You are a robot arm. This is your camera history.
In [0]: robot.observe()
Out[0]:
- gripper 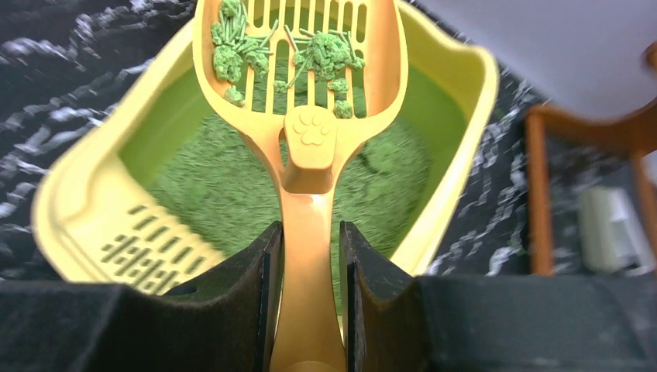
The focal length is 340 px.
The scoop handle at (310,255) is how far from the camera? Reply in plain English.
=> The scoop handle at (310,255) sits about 12 centimeters away.
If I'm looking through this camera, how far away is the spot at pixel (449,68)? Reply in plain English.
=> That's 33 centimeters.
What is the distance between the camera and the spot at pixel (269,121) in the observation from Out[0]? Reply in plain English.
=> 14 centimeters.
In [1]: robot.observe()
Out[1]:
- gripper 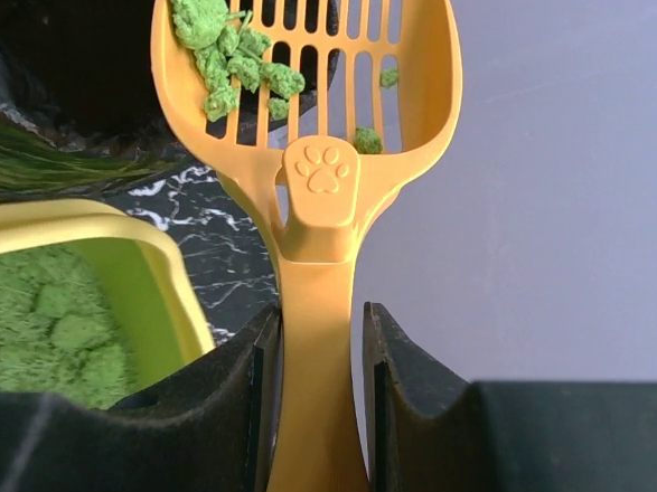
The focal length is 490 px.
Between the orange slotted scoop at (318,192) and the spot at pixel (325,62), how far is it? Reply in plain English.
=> Looks like 8 centimeters.
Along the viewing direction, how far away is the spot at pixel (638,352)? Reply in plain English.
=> About 46 centimeters.
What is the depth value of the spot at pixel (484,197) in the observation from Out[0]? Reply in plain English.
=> 42 centimeters or so.
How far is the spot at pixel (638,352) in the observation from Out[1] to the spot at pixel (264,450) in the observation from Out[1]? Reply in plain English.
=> They're about 48 centimeters apart.
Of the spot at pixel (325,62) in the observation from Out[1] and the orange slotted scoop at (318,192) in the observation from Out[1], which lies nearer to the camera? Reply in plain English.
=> the orange slotted scoop at (318,192) in the observation from Out[1]
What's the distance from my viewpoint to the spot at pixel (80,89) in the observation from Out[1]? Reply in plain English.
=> I'd estimate 39 centimeters.
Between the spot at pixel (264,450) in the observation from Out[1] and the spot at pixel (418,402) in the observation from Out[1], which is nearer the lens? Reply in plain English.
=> The spot at pixel (418,402) in the observation from Out[1] is closer to the camera.
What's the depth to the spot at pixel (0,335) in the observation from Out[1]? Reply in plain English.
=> About 38 centimeters.
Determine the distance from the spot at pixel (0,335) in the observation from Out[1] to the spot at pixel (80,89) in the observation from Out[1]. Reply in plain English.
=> They're about 20 centimeters apart.
